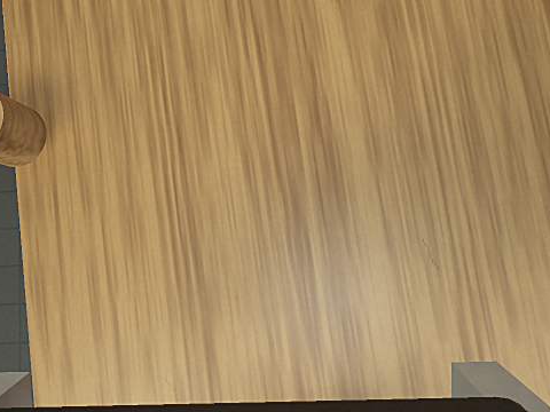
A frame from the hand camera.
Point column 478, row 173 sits 194mm from the camera.
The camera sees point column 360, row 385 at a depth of 191mm.
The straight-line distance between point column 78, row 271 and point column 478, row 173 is 168mm.
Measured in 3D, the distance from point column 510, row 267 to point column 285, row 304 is 88mm.
